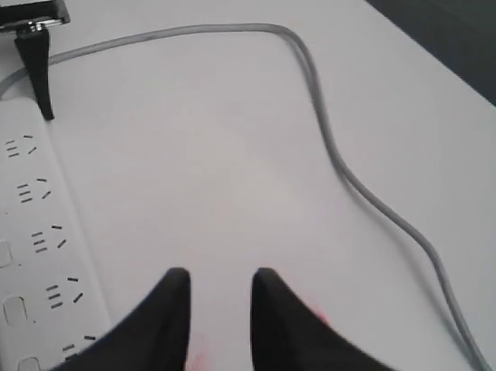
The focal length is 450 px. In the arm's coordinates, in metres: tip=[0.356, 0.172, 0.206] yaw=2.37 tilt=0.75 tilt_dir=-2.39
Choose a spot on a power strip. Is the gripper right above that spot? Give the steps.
Power strip: at (49, 314)
Spot straight below the gripper: (194, 362)
Error right in the picture ≈ -0.099 m
Error up in the picture ≈ 0.029 m
Picture right, in the arm's axes = (cos(yaw), sin(yaw)) = (cos(2.37), sin(2.37)) = (-0.717, 0.697)
Picture up, in the arm's axes = (-sin(yaw), cos(yaw)) = (-0.697, -0.717)
Move = error right * picture right + error up * picture up = -0.099 * (-0.717, 0.697) + 0.029 * (-0.697, -0.717) = (0.051, -0.090) m
Goal = tip + move = (0.356, 0.172) + (0.051, -0.090) = (0.407, 0.082) m
Length of the move = sqrt(0.051^2 + (-0.090)^2) = 0.103 m
Lined up (within 0.02 m)? 0.103 >= 0.02, so no
